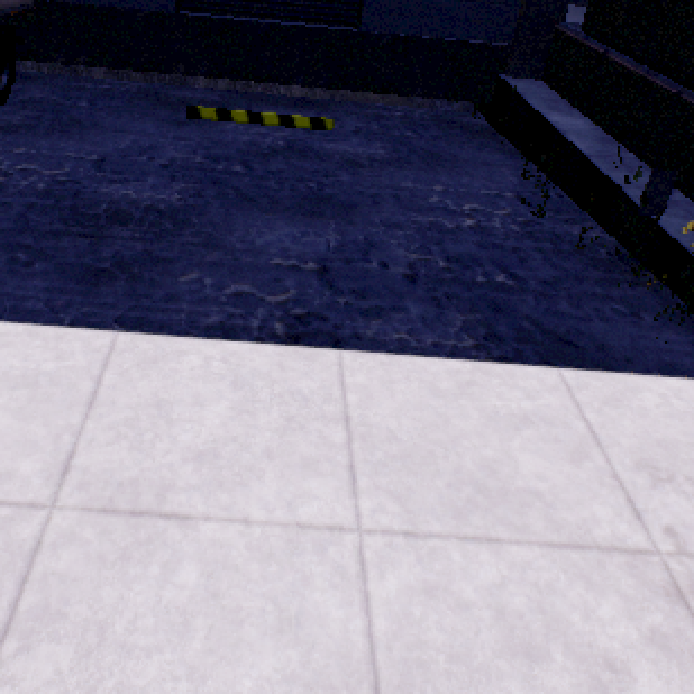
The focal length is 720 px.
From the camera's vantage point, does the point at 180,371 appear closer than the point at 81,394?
No

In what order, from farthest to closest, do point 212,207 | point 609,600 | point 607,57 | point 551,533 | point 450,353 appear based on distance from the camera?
1. point 607,57
2. point 212,207
3. point 450,353
4. point 551,533
5. point 609,600

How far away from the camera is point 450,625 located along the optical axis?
287 centimetres

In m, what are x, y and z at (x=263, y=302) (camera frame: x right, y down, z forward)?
(-0.66, -0.38, 5.56)

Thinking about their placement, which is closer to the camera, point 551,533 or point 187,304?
point 551,533

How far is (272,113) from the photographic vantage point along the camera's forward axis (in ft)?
33.7

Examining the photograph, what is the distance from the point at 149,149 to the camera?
852cm

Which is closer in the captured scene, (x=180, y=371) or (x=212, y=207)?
(x=180, y=371)

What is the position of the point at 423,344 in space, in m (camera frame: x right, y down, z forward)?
(0.53, -0.06, 5.35)

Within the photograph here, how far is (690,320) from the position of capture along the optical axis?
249 inches

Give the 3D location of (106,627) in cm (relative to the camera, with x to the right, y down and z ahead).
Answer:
(-84, 94, 262)

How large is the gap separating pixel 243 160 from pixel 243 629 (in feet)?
22.3

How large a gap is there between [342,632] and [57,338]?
2.16 meters

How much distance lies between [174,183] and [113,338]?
13.5ft

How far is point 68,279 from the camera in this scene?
5.43 meters

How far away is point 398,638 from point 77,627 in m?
1.12

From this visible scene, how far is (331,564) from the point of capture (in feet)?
9.80

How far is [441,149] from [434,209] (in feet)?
8.78

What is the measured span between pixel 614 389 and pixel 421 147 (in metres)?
6.70

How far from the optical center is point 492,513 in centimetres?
335

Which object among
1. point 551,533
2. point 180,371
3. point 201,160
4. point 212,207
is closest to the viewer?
point 551,533

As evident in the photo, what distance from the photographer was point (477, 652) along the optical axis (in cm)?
281

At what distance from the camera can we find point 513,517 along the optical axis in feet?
11.0
